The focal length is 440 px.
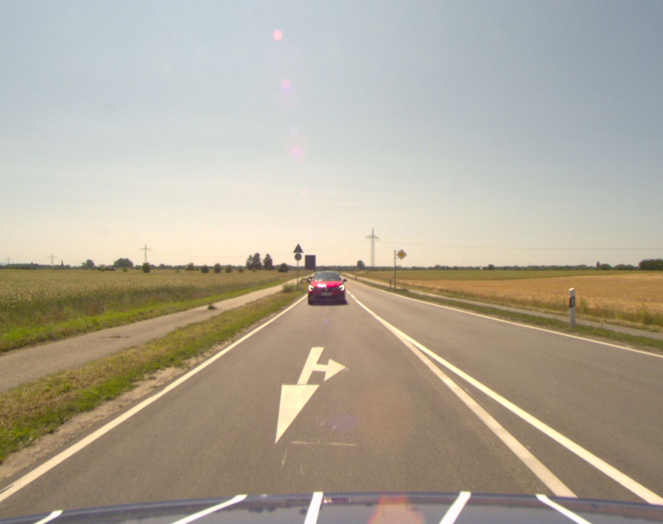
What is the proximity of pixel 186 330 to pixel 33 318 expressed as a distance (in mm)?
4638

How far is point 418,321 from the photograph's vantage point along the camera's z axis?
545 inches

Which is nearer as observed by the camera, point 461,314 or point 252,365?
point 252,365

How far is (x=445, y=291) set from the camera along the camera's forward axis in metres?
44.1

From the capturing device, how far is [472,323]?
13.1 metres

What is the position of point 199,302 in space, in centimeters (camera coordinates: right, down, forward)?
(-743, 229, 2398)

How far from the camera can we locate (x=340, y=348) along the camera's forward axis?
9233 mm

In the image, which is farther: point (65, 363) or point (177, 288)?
point (177, 288)

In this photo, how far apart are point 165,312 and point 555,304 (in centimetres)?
2024

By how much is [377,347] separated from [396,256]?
24.8 metres

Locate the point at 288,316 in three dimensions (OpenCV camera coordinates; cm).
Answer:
(-164, 205, 1614)

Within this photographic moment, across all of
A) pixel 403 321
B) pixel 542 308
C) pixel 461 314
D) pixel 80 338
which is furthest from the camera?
pixel 542 308

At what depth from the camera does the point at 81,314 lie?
15.4m

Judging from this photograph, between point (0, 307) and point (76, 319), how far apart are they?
264 centimetres

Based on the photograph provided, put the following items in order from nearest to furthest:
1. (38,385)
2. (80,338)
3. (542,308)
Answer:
(38,385)
(80,338)
(542,308)

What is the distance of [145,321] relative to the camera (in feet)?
52.7

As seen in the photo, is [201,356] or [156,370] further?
[201,356]

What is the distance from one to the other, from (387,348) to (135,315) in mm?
10973

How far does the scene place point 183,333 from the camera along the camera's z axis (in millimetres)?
12237

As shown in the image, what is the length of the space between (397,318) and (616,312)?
11259 mm

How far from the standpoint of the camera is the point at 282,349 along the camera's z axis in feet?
30.9

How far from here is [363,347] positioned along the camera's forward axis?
30.6ft

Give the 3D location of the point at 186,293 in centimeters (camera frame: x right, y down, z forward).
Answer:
(-909, 198, 2684)
